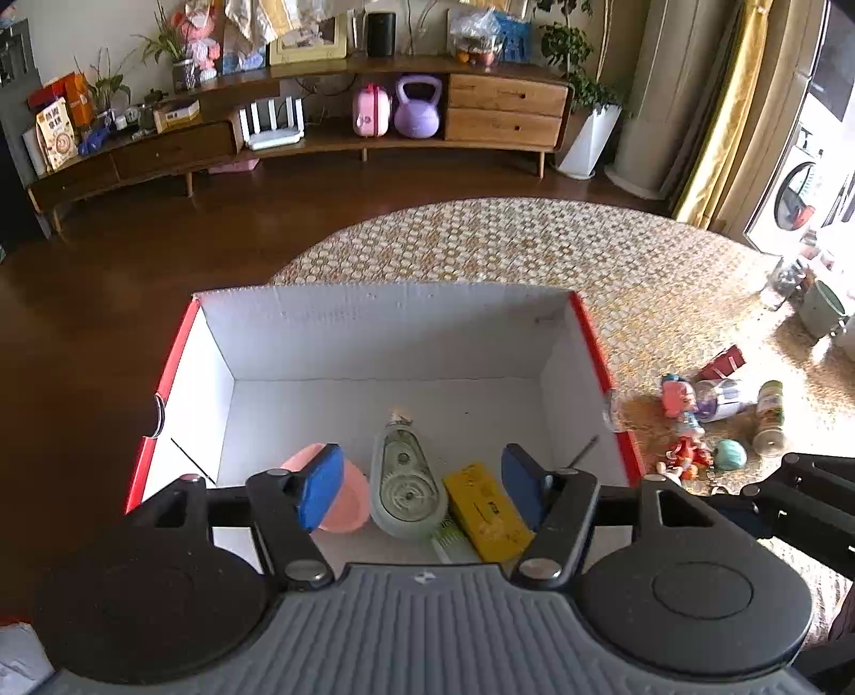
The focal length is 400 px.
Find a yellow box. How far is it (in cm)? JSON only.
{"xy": [489, 514], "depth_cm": 24.6}
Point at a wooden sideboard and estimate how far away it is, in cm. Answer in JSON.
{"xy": [506, 109], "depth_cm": 135.8}
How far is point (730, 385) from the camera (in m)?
0.316
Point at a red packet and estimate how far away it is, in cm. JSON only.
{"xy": [724, 364], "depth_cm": 34.0}
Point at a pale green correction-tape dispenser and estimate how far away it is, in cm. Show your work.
Location: (406, 481)
Edge pixels: (372, 476), (434, 476)
Span in pixels = 434 − 372 = 62 px
Actual span ≈ 4.1 cm
Distance from the camera = focal length × actual span ÷ span in pixels = 400 × 4.1 ÷ 62 = 26.5 cm
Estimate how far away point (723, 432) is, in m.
0.328
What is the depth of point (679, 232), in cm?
56.1
